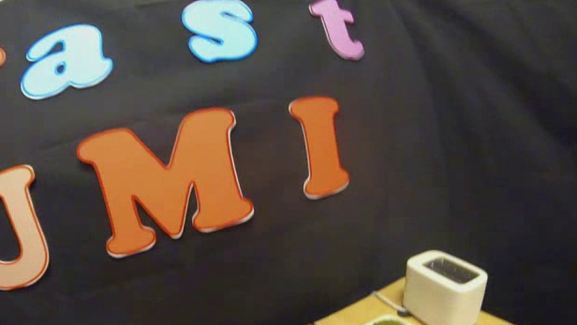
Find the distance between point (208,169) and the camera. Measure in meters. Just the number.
0.674
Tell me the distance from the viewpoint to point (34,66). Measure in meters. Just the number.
0.447
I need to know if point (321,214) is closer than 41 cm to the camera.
Nope.
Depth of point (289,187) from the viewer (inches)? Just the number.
31.5
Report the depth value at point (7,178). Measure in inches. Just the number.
16.7
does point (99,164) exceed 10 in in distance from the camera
Yep.
